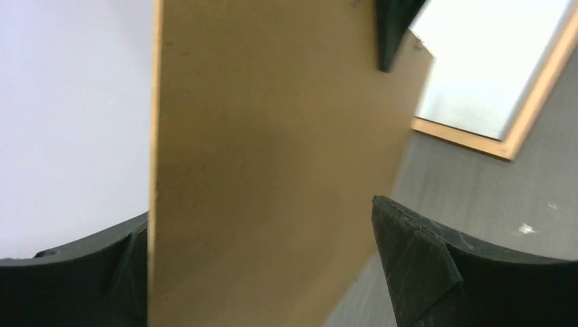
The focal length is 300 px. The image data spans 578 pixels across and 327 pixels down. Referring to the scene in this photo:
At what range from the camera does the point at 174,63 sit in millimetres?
92

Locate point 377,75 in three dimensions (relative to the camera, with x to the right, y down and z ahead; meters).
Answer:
(0.070, -0.071, 0.231)

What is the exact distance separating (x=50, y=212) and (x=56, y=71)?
10.17 inches

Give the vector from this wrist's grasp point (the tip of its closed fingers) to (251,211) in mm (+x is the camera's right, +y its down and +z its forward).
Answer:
(-16, 5, -5)

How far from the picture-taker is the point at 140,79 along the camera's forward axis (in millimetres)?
606

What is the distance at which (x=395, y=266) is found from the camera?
0.387 feet

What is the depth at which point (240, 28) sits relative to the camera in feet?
0.358

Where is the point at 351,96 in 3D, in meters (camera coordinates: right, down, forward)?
(0.043, -0.048, 0.203)

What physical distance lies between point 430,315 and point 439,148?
15.67 inches

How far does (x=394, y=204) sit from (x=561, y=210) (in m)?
0.343

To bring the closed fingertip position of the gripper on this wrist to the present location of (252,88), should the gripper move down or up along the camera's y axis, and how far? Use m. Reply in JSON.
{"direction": "up", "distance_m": 0.050}

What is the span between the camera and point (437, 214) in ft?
1.390

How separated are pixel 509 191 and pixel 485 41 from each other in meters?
0.217

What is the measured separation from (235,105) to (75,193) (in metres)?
0.602

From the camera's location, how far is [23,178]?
0.506m

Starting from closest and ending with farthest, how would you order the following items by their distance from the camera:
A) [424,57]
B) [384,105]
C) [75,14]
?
[384,105] → [424,57] → [75,14]

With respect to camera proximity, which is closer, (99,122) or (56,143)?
(56,143)

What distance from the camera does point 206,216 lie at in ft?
0.393

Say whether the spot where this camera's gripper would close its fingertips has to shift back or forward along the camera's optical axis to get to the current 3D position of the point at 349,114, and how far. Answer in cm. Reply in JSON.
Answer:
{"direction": "forward", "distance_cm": 5.9}

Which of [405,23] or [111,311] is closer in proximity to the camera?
[111,311]

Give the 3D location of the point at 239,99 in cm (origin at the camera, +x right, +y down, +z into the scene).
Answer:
(-2.0, -2.7, 11.8)

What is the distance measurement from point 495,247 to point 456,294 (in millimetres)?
20

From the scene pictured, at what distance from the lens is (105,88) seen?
1.859ft

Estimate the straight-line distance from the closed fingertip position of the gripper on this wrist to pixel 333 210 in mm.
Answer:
95

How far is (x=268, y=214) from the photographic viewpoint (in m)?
0.158

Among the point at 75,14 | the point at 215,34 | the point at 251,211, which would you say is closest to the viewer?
the point at 215,34

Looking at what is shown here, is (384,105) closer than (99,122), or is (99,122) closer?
(384,105)
